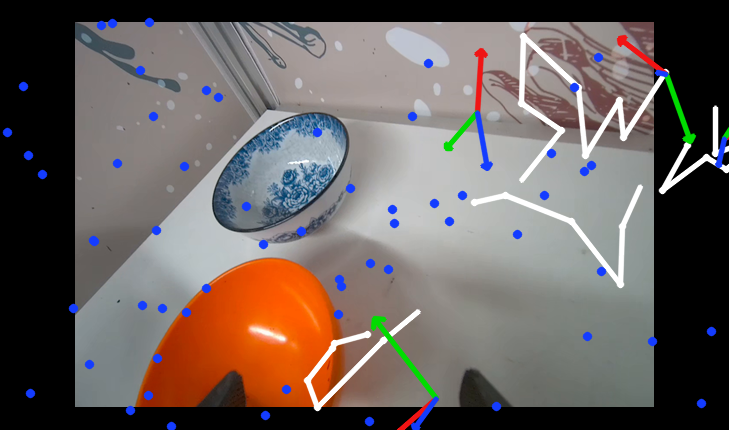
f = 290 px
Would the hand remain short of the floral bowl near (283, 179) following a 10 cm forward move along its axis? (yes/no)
yes
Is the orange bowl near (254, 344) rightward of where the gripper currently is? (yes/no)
no
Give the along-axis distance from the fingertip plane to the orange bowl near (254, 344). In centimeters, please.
6.9
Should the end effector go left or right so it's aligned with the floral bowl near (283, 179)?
left
